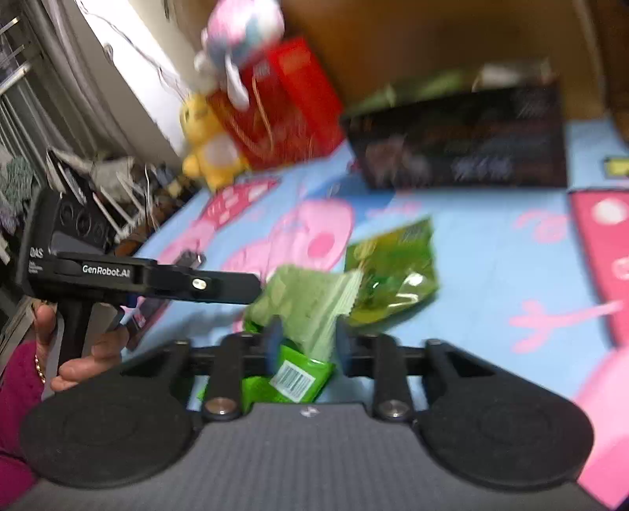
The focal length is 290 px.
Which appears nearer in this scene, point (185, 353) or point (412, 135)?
point (185, 353)

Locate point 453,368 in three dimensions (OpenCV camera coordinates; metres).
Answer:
(0.040, 0.032, 0.067)

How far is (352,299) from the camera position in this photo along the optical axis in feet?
0.500

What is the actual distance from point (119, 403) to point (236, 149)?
21.51 inches

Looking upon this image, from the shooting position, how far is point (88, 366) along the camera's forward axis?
0.501 ft

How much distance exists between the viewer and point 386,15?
28.1cm

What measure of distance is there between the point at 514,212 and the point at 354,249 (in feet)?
0.397

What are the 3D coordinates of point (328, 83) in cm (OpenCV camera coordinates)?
(3.6, -27.1, 41.9)

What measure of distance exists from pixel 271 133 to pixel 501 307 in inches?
17.06

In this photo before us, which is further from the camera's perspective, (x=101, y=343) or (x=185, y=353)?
(x=101, y=343)

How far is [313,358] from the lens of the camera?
5.53 inches

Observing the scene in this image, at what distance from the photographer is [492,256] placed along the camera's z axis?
148 millimetres

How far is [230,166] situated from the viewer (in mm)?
565

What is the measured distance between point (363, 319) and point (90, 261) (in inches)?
6.25

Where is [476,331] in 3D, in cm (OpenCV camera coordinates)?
(8.3, 4.0, 12.2)

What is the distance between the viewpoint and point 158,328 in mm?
300

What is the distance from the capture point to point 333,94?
428 millimetres

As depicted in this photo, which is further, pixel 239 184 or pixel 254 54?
pixel 239 184

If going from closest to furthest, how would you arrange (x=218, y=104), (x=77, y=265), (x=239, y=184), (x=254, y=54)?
(x=77, y=265) → (x=254, y=54) → (x=218, y=104) → (x=239, y=184)

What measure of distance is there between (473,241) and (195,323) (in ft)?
0.815

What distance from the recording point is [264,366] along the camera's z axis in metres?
0.088

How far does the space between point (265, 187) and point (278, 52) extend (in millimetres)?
217

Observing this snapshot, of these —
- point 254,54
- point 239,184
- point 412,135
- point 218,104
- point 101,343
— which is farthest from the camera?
point 239,184
